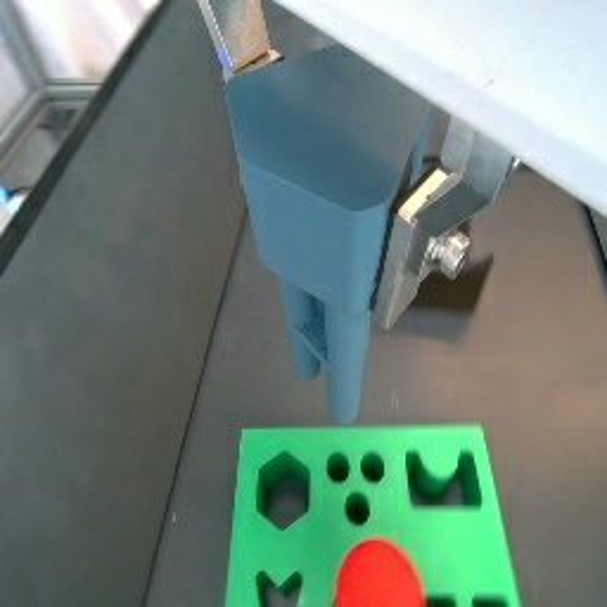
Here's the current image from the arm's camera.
### i need the depth for the point at (x=254, y=425)
I need it in mm. Format: JSON
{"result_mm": 419}

### i need the depth for the point at (x=484, y=179)
I need it in mm. Format: JSON
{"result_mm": 97}

### i need the depth for the point at (x=380, y=231)
I need it in mm. Format: JSON
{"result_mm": 118}

### i need the depth for the point at (x=314, y=529)
I need it in mm. Format: JSON
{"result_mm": 318}

